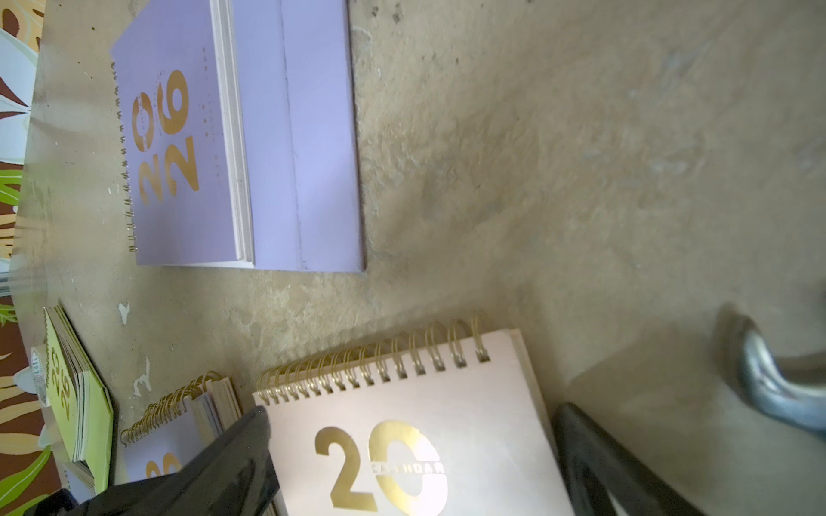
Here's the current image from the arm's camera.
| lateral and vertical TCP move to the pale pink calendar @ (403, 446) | 4mm left / 23mm down. |
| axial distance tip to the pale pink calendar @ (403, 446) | 7mm. |
